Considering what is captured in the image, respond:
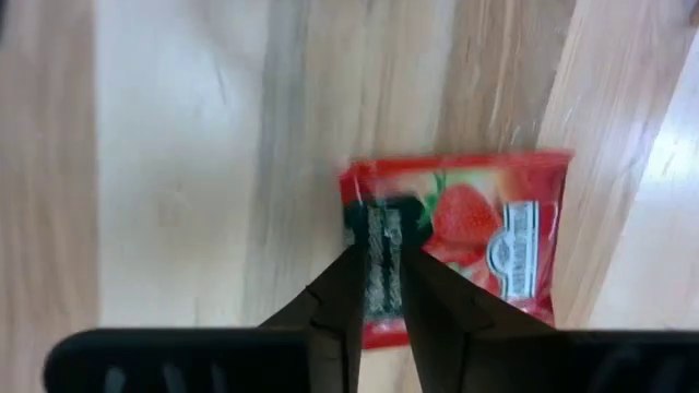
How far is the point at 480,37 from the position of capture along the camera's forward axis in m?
0.10

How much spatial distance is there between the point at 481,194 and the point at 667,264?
0.09 m

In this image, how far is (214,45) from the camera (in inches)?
3.80

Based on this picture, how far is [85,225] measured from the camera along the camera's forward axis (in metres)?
0.10

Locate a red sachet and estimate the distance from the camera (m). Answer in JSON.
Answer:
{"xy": [492, 234], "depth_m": 0.112}

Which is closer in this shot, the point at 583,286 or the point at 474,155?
the point at 474,155

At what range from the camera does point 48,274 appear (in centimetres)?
10.8

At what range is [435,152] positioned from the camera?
111 mm

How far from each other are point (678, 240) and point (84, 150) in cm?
20.3

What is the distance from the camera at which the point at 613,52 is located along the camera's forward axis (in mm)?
110

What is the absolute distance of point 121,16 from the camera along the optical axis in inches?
3.63

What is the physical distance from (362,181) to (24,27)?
0.10 meters

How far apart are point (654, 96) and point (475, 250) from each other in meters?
0.08

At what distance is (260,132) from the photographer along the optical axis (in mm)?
104

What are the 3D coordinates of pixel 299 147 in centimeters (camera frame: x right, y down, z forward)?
(-1.6, -1.6, 10.6)

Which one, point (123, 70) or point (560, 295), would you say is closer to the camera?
point (123, 70)

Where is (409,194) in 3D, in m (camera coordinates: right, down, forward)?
(0.017, -0.002, 0.106)
